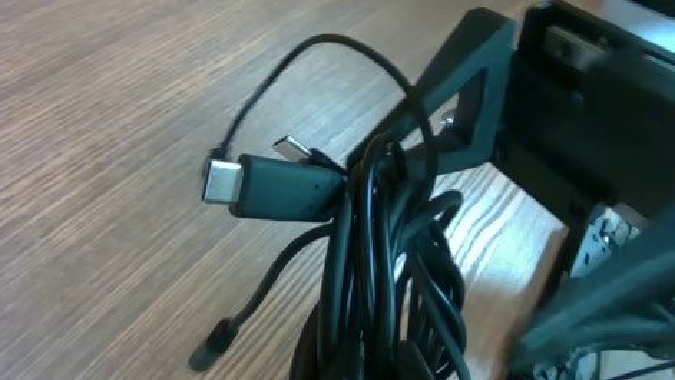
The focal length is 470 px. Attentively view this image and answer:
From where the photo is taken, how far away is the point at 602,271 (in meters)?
0.11

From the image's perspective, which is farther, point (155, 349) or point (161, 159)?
point (161, 159)

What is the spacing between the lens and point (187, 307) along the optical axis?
285mm

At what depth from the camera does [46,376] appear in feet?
0.80

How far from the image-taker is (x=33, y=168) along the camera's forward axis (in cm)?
26.2

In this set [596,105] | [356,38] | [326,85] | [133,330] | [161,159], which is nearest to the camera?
[596,105]

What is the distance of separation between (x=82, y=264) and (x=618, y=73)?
269 mm

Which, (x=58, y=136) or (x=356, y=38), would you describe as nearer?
(x=58, y=136)

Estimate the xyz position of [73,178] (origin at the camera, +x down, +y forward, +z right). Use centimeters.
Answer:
(-0.6, 27.1, -14.5)

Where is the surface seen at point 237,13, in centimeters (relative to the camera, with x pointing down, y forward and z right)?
(-12.8, 34.9, -7.2)

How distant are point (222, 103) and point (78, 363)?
0.576 ft

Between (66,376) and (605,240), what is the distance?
50.7 centimetres

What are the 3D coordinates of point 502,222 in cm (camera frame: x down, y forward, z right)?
(3.3, 45.3, 16.6)

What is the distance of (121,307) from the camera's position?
268 millimetres

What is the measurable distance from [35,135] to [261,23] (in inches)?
6.68

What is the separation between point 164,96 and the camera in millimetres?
307

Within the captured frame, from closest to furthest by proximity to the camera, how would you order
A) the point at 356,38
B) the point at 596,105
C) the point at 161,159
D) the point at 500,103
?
the point at 596,105
the point at 500,103
the point at 161,159
the point at 356,38

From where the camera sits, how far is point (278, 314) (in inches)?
12.30

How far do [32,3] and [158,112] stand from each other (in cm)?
8.6

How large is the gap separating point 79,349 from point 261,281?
104 mm

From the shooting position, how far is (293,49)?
1.204 ft

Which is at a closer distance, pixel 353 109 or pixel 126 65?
pixel 126 65

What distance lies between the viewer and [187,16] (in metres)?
0.33
